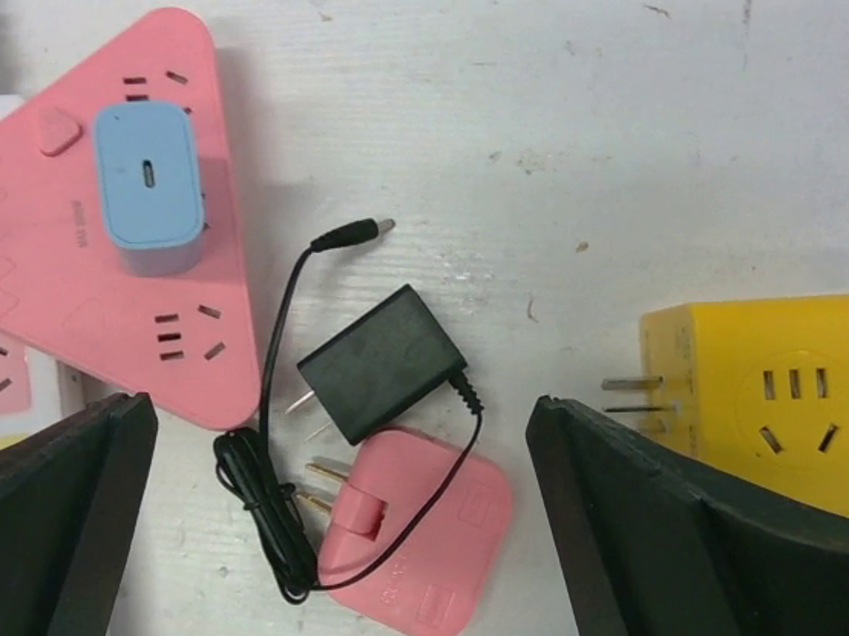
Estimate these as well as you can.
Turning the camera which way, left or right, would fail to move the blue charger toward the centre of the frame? right
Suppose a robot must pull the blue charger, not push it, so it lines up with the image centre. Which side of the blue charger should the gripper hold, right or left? right
